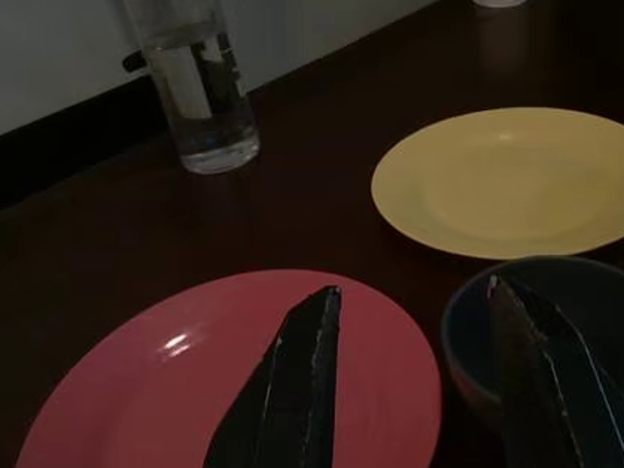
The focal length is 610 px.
From where the picture was taken, the red plate at (151, 450) is about 11.8 inches away.
Going straight from the red plate at (151, 450) to the surface at (179, 331) covers 2.9 inches.
The nearer to the camera, of the surface at (468, 371) and the surface at (0, 374), is the surface at (468, 371).
Along the camera's viewing axis, the surface at (578, 216) is 14.9 inches out.
Between the surface at (277, 410) and the surface at (615, 221), the greater distance from the camera belongs to the surface at (615, 221).
From the look of it, the surface at (256, 449) is 2.8 inches from the camera.
The picture puts the surface at (179, 331) at a depth of 14.0 inches.
